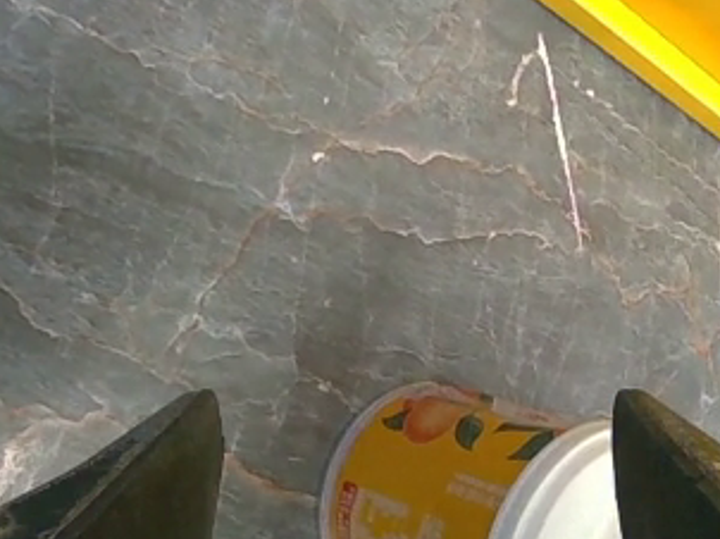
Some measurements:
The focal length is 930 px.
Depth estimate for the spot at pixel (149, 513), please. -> 4.4 inches
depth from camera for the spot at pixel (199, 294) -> 8.7 inches
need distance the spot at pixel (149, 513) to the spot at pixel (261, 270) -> 4.8 inches
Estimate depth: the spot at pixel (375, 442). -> 9.3 inches
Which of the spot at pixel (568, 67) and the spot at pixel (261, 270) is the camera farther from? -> the spot at pixel (568, 67)
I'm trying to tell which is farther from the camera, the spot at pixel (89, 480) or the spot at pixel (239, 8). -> the spot at pixel (239, 8)
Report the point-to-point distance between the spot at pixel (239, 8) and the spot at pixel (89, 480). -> 5.6 inches
